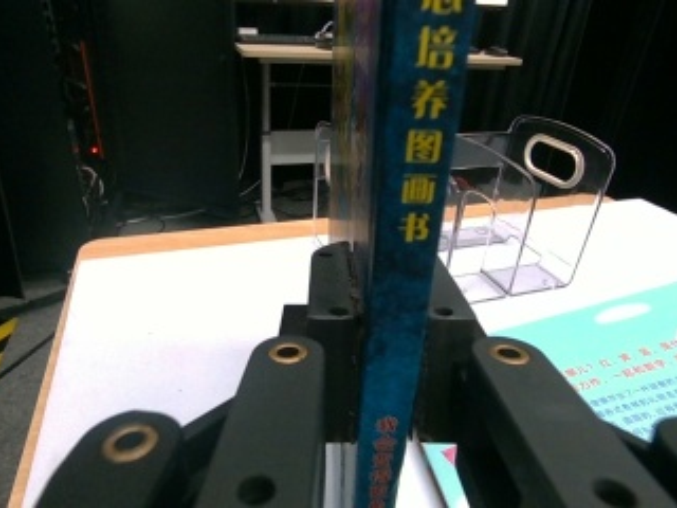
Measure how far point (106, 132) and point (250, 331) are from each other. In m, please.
1.78 meters

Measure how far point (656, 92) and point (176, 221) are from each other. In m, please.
1.83 meters

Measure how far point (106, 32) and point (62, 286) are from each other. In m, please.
0.95 meters

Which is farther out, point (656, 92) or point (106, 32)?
point (106, 32)

